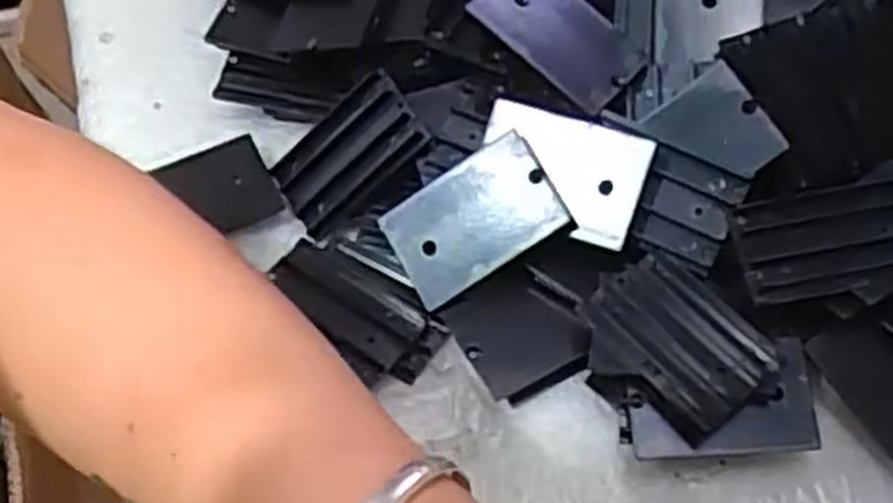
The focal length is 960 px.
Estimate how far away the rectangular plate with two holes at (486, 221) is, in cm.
31.2
